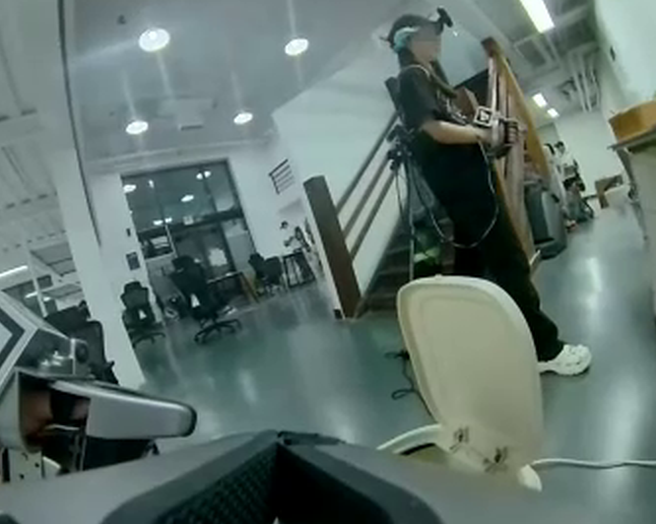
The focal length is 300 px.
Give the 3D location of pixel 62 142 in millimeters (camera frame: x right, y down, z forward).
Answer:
(-2370, -1165, 1984)

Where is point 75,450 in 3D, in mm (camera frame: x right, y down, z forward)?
(-177, 135, 141)

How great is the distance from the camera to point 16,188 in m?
2.419

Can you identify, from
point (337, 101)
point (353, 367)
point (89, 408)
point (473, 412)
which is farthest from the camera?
point (337, 101)

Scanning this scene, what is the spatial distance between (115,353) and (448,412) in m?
2.747

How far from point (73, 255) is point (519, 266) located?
3131mm

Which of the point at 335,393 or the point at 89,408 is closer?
the point at 89,408

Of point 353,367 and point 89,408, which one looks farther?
point 353,367

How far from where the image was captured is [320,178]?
2.698 meters

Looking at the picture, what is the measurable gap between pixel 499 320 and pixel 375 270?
107.94 inches

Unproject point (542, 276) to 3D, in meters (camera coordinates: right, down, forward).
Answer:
(1.685, 0.090, 2.137)

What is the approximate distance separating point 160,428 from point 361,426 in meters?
1.160

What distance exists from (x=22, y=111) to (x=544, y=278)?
14.507 ft

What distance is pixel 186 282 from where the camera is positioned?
3.608 m

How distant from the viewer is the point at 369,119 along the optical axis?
11.978ft

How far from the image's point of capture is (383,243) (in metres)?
3.212

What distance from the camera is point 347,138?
327.7 centimetres

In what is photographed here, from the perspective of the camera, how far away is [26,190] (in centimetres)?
257.9

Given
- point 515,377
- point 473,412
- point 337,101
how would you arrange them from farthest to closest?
point 337,101 → point 473,412 → point 515,377

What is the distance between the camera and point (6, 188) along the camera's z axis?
2.293 m

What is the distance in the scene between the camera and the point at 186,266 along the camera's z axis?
362.4cm

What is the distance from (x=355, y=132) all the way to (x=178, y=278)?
2894 millimetres

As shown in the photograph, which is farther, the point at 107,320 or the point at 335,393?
the point at 107,320
